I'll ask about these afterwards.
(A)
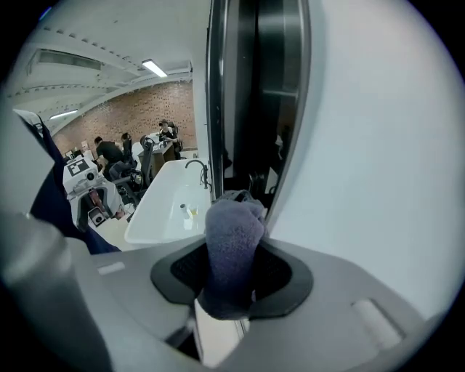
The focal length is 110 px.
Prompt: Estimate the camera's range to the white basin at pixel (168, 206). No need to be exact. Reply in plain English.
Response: The white basin at pixel (168, 206) appears at a camera distance of 1.4 metres.

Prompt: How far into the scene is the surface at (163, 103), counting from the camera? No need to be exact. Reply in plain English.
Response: Seen from the camera, the surface at (163, 103) lies at a depth of 2.7 metres.

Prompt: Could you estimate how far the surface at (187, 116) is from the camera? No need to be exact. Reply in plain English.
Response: Relative to the camera, the surface at (187, 116) sits at a depth of 3.1 metres.

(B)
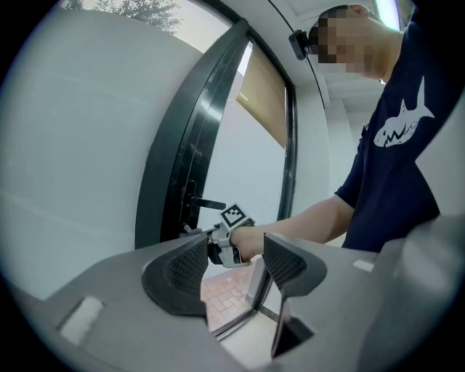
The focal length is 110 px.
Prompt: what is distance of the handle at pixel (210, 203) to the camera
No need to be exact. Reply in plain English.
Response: In camera coordinates, the handle at pixel (210, 203) has a depth of 0.3 metres.

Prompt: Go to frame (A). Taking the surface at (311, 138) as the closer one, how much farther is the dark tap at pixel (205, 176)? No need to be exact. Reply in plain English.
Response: The dark tap at pixel (205, 176) is more remote from the camera than the surface at (311, 138) by 1.1 metres.

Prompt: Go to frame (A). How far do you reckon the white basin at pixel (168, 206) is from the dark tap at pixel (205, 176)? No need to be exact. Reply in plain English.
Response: In the real scene, the white basin at pixel (168, 206) and the dark tap at pixel (205, 176) are separated by 0.7 metres, point to point.

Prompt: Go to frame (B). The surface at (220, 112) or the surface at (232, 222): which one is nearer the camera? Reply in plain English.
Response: For the surface at (220, 112) versus the surface at (232, 222), closer to the camera is the surface at (232, 222).

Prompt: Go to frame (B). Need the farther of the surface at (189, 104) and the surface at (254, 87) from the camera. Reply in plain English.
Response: Between the surface at (189, 104) and the surface at (254, 87), the object deeper in the scene is the surface at (254, 87).

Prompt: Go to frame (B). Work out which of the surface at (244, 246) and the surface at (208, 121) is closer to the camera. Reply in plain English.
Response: Between the surface at (244, 246) and the surface at (208, 121), the one more in the foreground is the surface at (244, 246).

